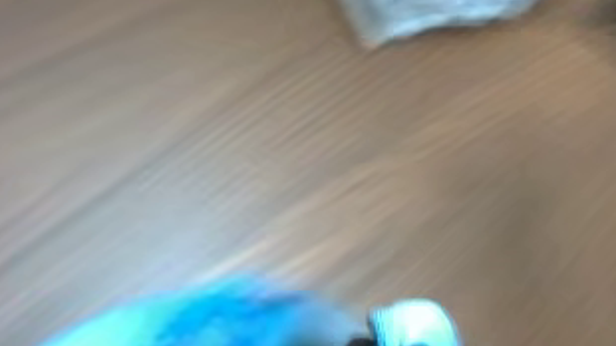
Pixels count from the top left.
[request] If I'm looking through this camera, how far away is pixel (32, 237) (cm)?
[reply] 48.7 cm
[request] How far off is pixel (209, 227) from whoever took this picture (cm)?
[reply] 51.4 cm
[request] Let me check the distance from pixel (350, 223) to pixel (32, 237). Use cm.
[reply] 23.4 cm
